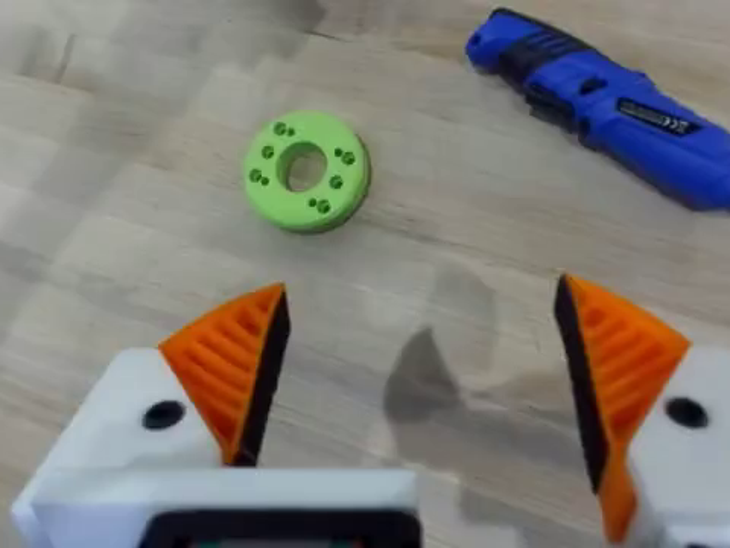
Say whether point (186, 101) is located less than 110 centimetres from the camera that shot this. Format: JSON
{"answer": true}
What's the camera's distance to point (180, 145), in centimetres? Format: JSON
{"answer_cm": 45.2}
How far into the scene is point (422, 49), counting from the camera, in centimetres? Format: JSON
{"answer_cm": 42.0}
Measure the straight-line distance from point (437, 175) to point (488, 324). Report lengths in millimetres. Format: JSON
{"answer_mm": 114}
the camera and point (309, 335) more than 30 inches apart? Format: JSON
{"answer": false}
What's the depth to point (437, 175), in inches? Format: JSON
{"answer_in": 15.7}
